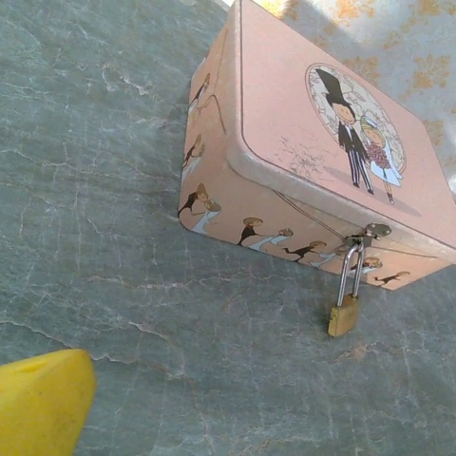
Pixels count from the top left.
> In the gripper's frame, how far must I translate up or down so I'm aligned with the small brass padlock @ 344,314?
down: 111 mm
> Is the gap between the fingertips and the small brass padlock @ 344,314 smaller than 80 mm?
no
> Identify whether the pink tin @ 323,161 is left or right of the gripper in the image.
right
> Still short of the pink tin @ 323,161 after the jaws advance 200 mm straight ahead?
no
